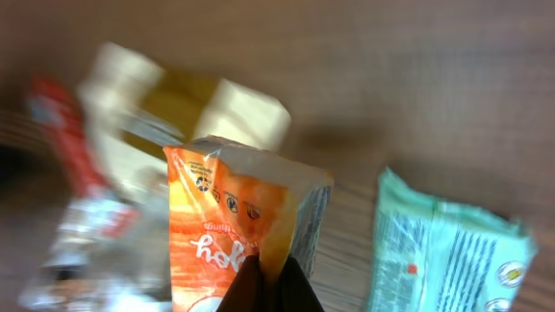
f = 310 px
Query: The spot at (120, 292) — depth? No need to be exact. Say it as you would aloud.
Result: twenty-three centimetres
Query: I need to know which of the spot at (420, 109) and the spot at (239, 201) is farther from the camera.
Result: the spot at (420, 109)
Query: How far away from the viewer does the spot at (167, 61) sit? No need to be exact. Say it as you would aloud.
Result: twenty-four centimetres
Query: Estimate the camera's range to the spot at (430, 44). No need to be exact. Say it as you would aloud.
Result: eighteen centimetres
Query: In this image, which is closer: the spot at (416, 105) or the spot at (438, 221)?
Result: the spot at (438, 221)
Query: Based on this photo, what's the distance between the spot at (416, 105) and the spot at (239, 201)? No need to be exact. Say it as you would aloud.
Result: fourteen centimetres
